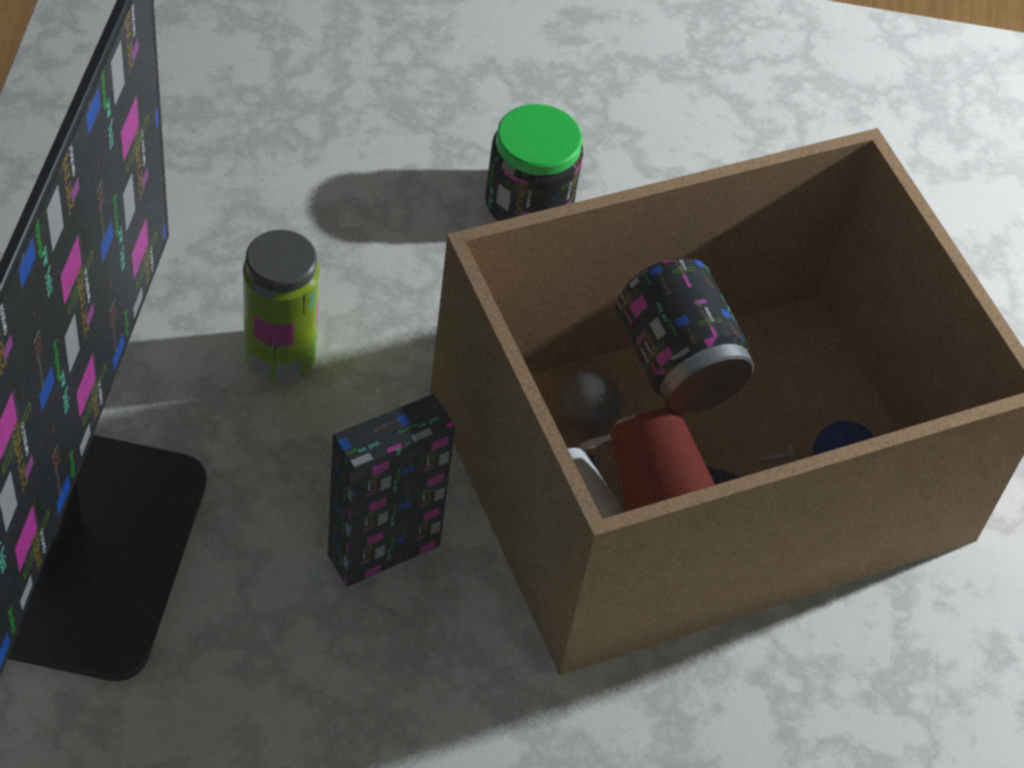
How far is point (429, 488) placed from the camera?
5.265 feet

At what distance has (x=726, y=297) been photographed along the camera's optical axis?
1832 millimetres

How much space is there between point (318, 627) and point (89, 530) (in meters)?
0.209

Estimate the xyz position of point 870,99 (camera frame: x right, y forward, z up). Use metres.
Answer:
(0.370, 2.058, 0.293)

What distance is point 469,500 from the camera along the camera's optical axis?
1.724m

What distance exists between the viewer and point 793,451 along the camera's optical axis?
1.779 meters

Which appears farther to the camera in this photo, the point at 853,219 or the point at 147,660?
the point at 853,219

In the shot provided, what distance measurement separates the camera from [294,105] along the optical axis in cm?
197.5

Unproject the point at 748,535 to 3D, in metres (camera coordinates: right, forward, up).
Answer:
(0.185, 1.558, -0.118)

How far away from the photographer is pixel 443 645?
163.9cm

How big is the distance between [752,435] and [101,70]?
68.9cm

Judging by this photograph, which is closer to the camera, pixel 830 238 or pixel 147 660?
pixel 147 660

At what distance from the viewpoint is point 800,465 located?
1.510 m

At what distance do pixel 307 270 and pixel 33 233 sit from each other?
38.3 cm

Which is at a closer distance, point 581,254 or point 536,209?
point 581,254

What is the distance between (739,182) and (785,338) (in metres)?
0.220

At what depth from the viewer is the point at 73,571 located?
163.5 centimetres

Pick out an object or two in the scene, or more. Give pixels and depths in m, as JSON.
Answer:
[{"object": "jar", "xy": [280, 305], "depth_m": 1.683}]
